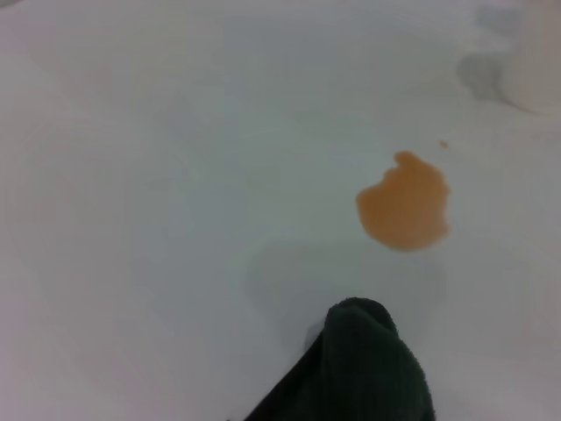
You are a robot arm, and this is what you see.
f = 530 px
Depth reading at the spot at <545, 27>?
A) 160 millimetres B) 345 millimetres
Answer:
B
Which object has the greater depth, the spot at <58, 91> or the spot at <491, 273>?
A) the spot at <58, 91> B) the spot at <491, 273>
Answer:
A
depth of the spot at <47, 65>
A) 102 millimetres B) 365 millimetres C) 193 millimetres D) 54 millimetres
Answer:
B
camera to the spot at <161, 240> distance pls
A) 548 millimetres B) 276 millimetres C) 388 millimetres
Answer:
B
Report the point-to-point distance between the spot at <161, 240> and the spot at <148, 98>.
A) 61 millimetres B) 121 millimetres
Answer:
B
